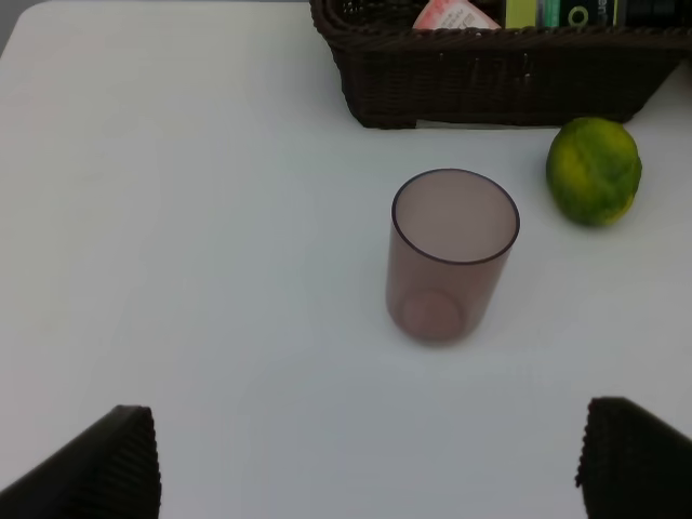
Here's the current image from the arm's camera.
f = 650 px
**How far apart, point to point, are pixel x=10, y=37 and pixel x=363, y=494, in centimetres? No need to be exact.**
roughly 52 centimetres

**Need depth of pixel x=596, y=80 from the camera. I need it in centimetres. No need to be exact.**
I'd say 48 centimetres.

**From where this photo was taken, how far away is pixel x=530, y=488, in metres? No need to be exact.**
Looks like 0.35 metres.

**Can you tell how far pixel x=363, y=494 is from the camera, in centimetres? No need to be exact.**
The camera is 35 centimetres from pixel x=363, y=494.

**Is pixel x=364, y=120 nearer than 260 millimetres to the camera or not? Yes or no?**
No.

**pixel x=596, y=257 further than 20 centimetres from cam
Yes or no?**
Yes.

